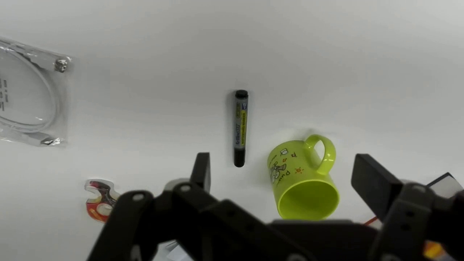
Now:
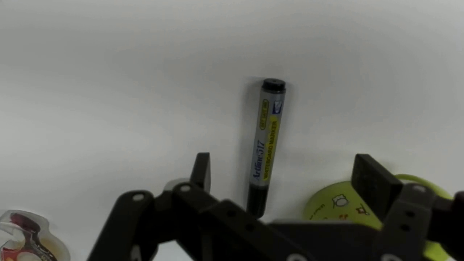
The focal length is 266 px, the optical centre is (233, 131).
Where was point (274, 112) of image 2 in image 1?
[243, 108]
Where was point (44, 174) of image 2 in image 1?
[111, 155]
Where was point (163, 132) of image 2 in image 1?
[182, 123]
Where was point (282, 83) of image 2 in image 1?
[246, 93]
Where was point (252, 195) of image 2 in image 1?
[236, 154]
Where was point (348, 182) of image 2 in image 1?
[289, 141]
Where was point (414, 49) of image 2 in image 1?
[312, 69]
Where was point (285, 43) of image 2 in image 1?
[245, 71]
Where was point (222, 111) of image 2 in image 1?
[215, 109]
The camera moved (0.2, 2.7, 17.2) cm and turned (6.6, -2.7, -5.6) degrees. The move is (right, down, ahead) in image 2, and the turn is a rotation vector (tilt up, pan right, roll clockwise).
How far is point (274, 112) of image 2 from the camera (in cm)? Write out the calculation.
Match in image 1: (243, 108)
Lens distortion: small
Without the rotation = (243, 108) rotated by (-6.6, 2.7, 5.6) degrees = (256, 140)
Shift in y = 140 − 112 = 28 px
Pixels from centre = 140 − 131 = 9 px
Depth = (focal length × move down − pixels from centre × move ahead) ÷ shift = (266 × 2.7 − 9 × 17.2) ÷ 28 = (718.2 − 154.8) ÷ 28 = 563.4 ÷ 28 = 20.1 cm
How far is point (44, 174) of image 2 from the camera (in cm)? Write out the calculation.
Match in image 1: (111, 155)
Lens distortion: small
Without the rotation = (111, 155) rotated by (-6.6, 2.7, 5.6) degrees = (121, 174)
Shift in x = 121 − 44 = 77 px
Pixels from centre = 121 − 233 = -112 px
Depth = (focal length × move right − pixels from centre × move ahead) ÷ shift = (266 × 0.2 − (-112) × 17.2) ÷ 77 = (53.2 − (-1926.4)) ÷ 77 = 1979.6 ÷ 77 = 25.7 cm
